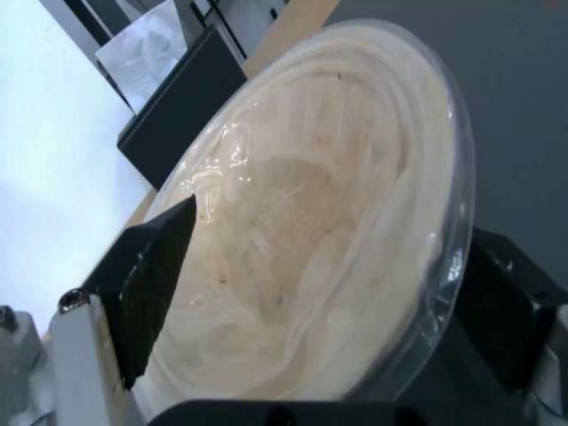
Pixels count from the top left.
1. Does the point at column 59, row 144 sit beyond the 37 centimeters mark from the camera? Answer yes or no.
Yes.
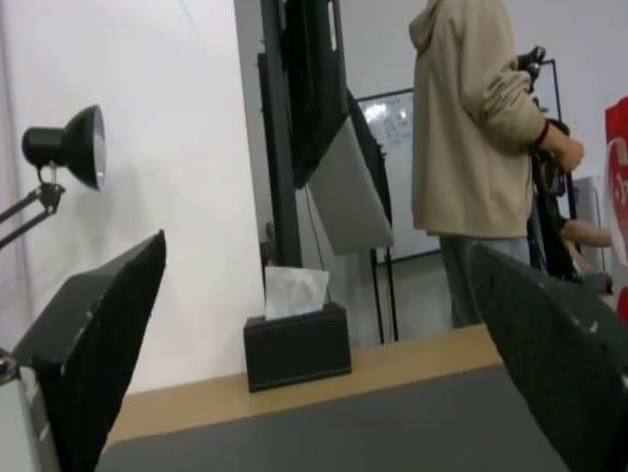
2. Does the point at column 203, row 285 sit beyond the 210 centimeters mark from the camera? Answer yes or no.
No.
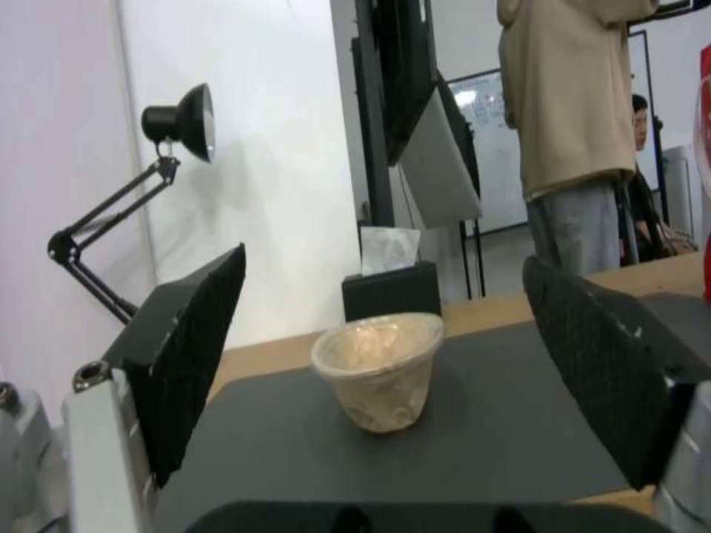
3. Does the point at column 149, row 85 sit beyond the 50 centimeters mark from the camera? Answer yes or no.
Yes.
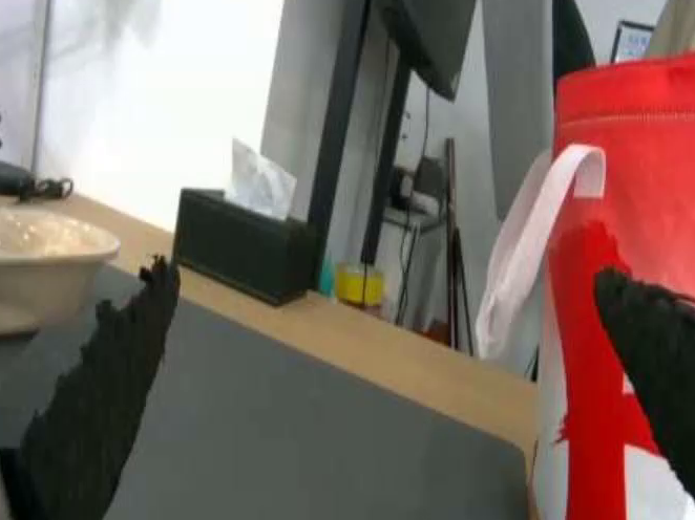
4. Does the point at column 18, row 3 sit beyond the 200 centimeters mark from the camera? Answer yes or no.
No.
